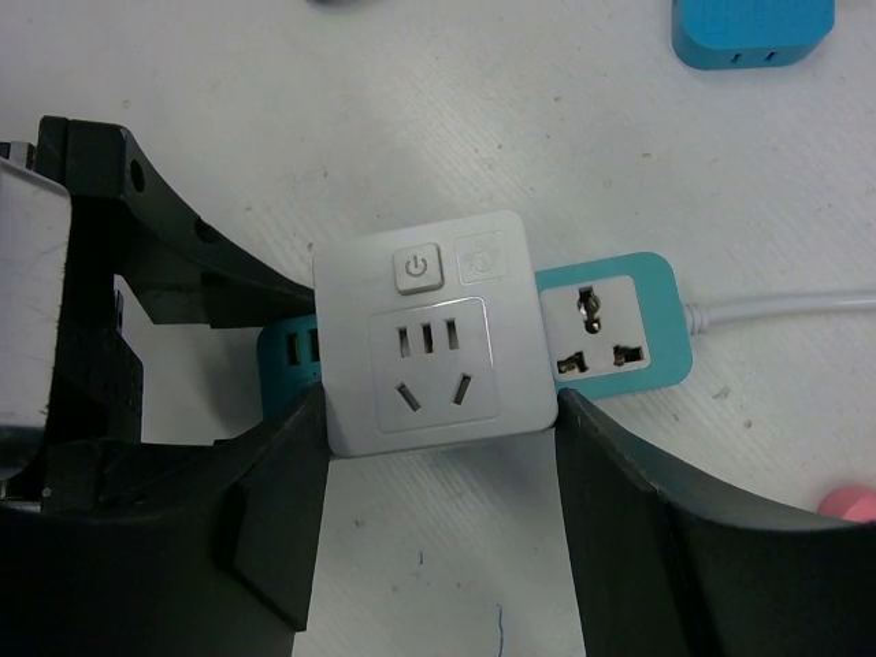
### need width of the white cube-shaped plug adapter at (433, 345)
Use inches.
About 2.3 in.

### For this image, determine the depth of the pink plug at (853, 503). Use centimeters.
About 19.8 cm.

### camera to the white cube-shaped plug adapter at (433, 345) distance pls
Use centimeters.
About 13.6 cm.

